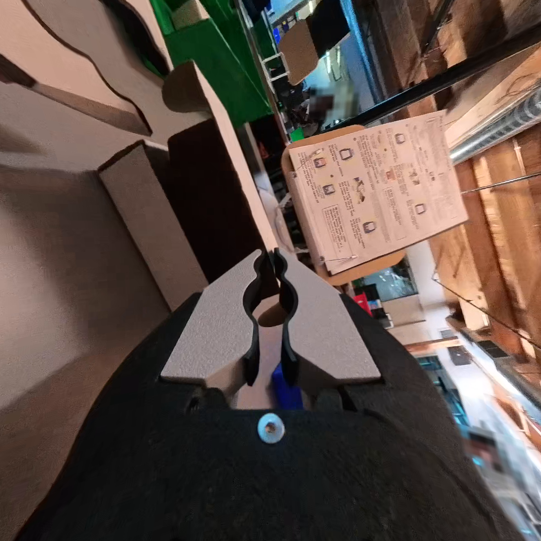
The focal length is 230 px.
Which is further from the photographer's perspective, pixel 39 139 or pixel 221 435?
pixel 39 139

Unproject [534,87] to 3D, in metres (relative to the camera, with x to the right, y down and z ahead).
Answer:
(2.444, -1.694, 2.105)

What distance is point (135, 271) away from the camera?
0.190m

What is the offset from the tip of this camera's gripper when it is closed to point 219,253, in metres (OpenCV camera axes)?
(-0.040, 0.001, 0.028)

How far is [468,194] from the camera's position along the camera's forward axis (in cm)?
446.5

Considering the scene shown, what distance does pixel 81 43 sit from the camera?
0.689 ft

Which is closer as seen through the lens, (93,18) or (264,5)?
(93,18)

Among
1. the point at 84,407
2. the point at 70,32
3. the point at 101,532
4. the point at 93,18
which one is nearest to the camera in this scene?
the point at 101,532

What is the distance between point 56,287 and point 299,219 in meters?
0.444

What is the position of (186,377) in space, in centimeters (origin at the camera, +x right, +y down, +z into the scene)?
(-2.3, 3.0, 6.3)

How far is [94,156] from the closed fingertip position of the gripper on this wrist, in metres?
0.169

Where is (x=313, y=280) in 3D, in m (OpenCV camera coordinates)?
(0.019, 0.004, 0.102)

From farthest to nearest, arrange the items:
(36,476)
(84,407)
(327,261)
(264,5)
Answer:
(264,5) > (327,261) > (84,407) > (36,476)

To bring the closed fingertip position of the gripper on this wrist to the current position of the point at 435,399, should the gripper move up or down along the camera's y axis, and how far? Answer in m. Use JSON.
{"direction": "down", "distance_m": 0.048}

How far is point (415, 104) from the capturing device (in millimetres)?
4913

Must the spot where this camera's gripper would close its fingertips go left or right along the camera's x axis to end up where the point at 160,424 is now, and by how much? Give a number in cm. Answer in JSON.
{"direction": "left", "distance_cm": 2.4}

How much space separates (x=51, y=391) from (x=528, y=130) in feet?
16.268

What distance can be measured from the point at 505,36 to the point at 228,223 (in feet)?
16.113

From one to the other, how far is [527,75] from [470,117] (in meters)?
1.063

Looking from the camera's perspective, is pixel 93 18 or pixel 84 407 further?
pixel 93 18

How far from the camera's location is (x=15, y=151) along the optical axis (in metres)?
0.139

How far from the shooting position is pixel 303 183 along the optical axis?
1.656 ft

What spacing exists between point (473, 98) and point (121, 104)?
173.87 inches

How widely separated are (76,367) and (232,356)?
127mm

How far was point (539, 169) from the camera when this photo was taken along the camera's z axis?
120.16 inches

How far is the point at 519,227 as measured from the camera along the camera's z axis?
134.82 inches

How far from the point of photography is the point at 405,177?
0.553m
